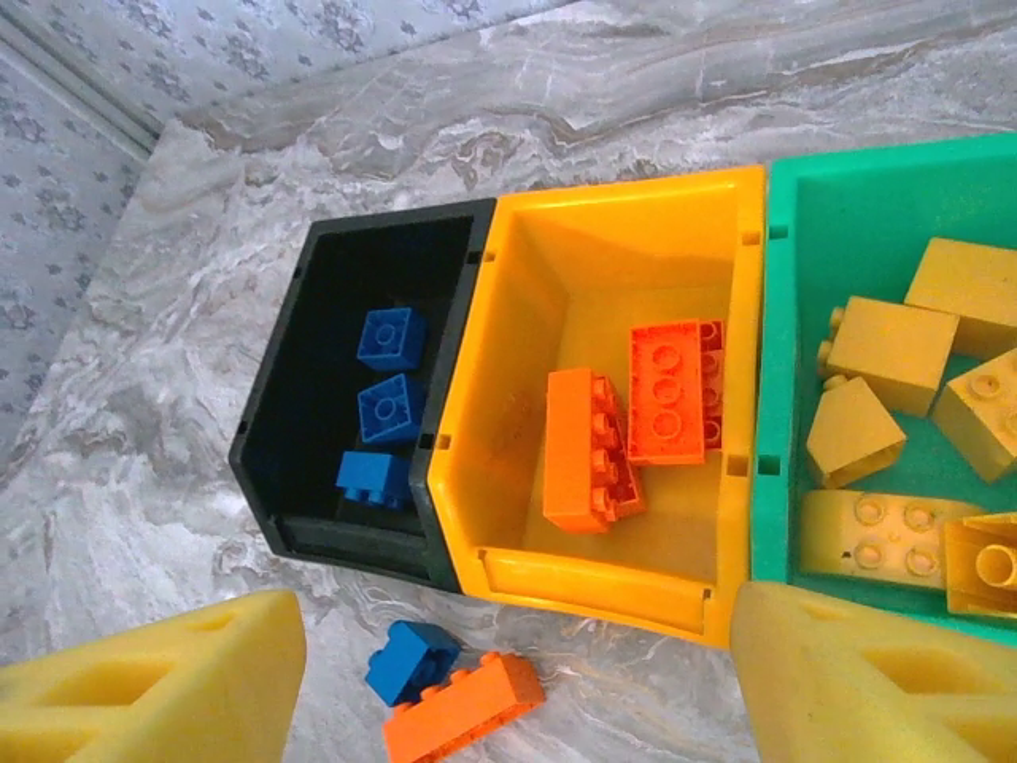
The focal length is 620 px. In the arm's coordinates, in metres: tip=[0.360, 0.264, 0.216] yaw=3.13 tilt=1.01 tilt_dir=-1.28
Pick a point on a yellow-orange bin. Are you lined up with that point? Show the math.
Yellow-orange bin: at (614, 213)
Spot straight below the gripper: (729, 676)
Gap right in the image ~ -0.004 m
Gap up in the image ~ 0.183 m
Image right, in the arm's axes = (cos(yaw), sin(yaw)) = (cos(3.13), sin(3.13)) = (-1.000, 0.012)
Image up, in the arm's axes = (-sin(yaw), cos(yaw)) = (-0.012, -1.000)
Move = gap right * image right + gap up * image up = -0.004 * (-1.000, 0.012) + 0.183 * (-0.012, -1.000) = (0.002, -0.183) m
New position = tip + move = (0.360, 0.264) + (0.002, -0.183) = (0.362, 0.081) m
Distance to move = sqrt(0.002**2 + (-0.183)**2) = 0.183 m
Lined up (within 0.02 m)? 0.183 >= 0.02, so no
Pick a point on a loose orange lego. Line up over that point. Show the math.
Loose orange lego: at (463, 711)
Spot straight below the gripper: (729, 676)
Gap right in the image ~ -0.104 m
Gap up in the image ~ -0.010 m
Image right, in the arm's axes = (cos(yaw), sin(yaw)) = (cos(3.13), sin(3.13)) = (-1.000, 0.012)
Image up, in the arm's axes = (-sin(yaw), cos(yaw)) = (-0.012, -1.000)
Move = gap right * image right + gap up * image up = -0.104 * (-1.000, 0.012) + (-0.010) * (-0.012, -1.000) = (0.104, 0.009) m
New position = tip + move = (0.360, 0.264) + (0.104, 0.009) = (0.464, 0.273) m
Distance to move = sqrt(0.104**2 + 0.009**2) = 0.104 m
Lined up before the move (within 0.02 m)? 0.104 >= 0.02, so no
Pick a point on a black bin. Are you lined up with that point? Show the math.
Black bin: at (280, 461)
Spot straight below the gripper: (729, 676)
Gap right in the image ~ -0.199 m
Gap up in the image ~ 0.108 m
Image right, in the arm's axes = (cos(yaw), sin(yaw)) = (cos(3.13), sin(3.13)) = (-1.000, 0.012)
Image up, in the arm's axes = (-sin(yaw), cos(yaw)) = (-0.012, -1.000)
Move = gap right * image right + gap up * image up = -0.199 * (-1.000, 0.012) + 0.108 * (-0.012, -1.000) = (0.198, -0.110) m
New position = tip + move = (0.360, 0.264) + (0.198, -0.110) = (0.558, 0.154) m
Distance to move = sqrt(0.198**2 + (-0.110)**2) = 0.227 m
Lined up (within 0.02 m)? 0.227 >= 0.02, so no
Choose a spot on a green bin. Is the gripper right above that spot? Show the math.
Green bin: at (889, 167)
Spot straight below the gripper: (729, 676)
Gap right in the image ~ 0.097 m
Gap up in the image ~ 0.157 m
Image right, in the arm's axes = (cos(yaw), sin(yaw)) = (cos(3.13), sin(3.13)) = (-1.000, 0.012)
Image up, in the arm's axes = (-sin(yaw), cos(yaw)) = (-0.012, -1.000)
Move = gap right * image right + gap up * image up = 0.097 * (-1.000, 0.012) + 0.157 * (-0.012, -1.000) = (-0.099, -0.156) m
New position = tip + move = (0.360, 0.264) + (-0.099, -0.156) = (0.261, 0.108) m
Distance to move = sqrt((-0.099)**2 + (-0.156)**2) = 0.185 m
Lined up (within 0.02 m)? 0.185 >= 0.02, so no
